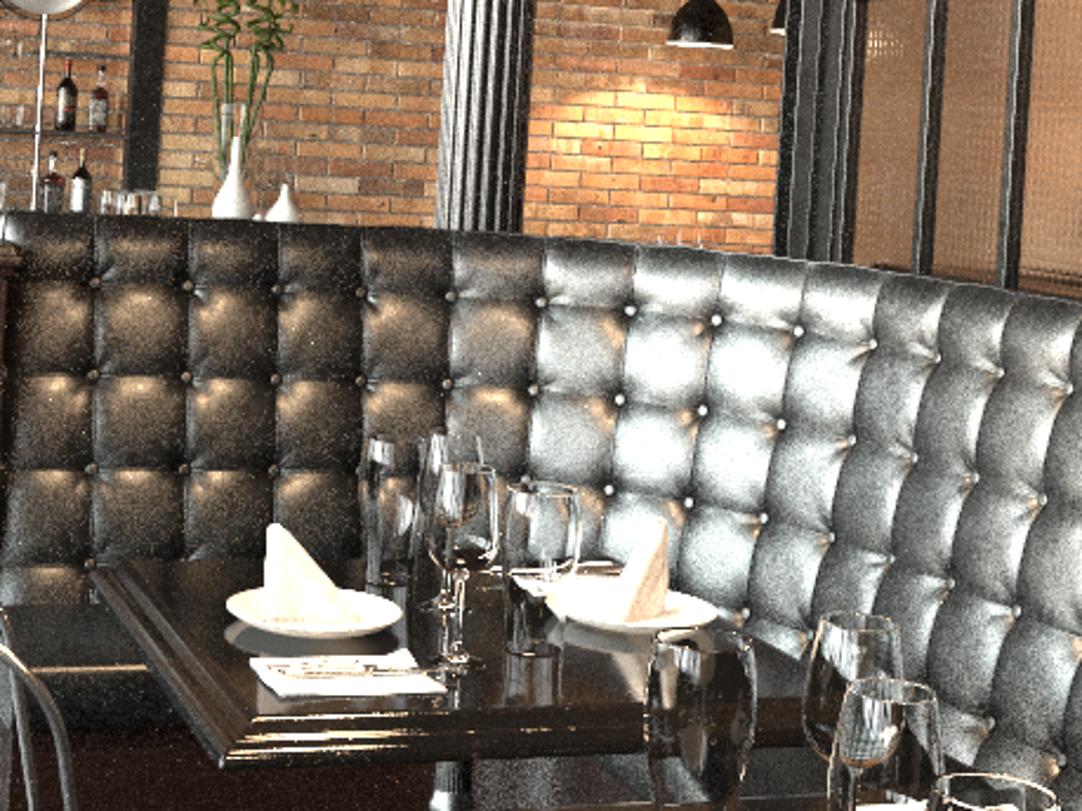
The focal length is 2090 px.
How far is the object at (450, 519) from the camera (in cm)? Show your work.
Endpoints: (446, 432), (446, 605)
Actual size ≈ 24.0 cm
Apparent size = 605 − 432 = 173 px
Depth = focal length × actual size ÷ apparent size = 2090 × 24.0 ÷ 173 = 289.9 cm
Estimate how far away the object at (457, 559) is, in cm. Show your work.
Endpoints: (463, 460), (463, 673)
Actual size ≈ 26.6 cm
Apparent size = 673 − 460 = 213 px
Depth = focal length × actual size ÷ apparent size = 2090 × 26.6 ÷ 213 = 261.0 cm
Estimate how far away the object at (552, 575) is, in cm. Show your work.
Endpoints: (498, 577), (623, 567)
Actual size ≈ 18.7 cm
Apparent size = √((623 − 498)² + (577 − 567)²) = 125 px
Depth = focal length × actual size ÷ apparent size = 2090 × 18.7 ÷ 125 = 312.7 cm
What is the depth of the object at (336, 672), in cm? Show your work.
Endpoints: (260, 681), (442, 673)
Actual size ≈ 22.0 cm
Apparent size = √((442 − 260)² + (681 − 673)²) = 182 px
Depth = focal length × actual size ÷ apparent size = 2090 × 22.0 ÷ 182 = 252.6 cm
